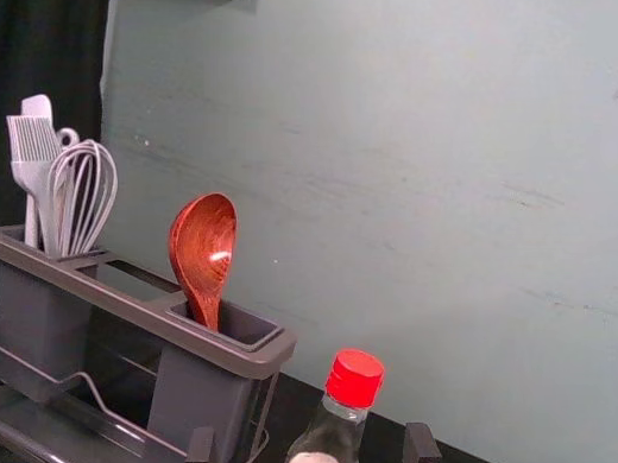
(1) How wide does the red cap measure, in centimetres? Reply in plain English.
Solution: In reality, the red cap is 2.8 centimeters wide.
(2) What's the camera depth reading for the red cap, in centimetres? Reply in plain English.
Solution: Seen from the camera, the red cap lies at a depth of 25.9 centimeters.
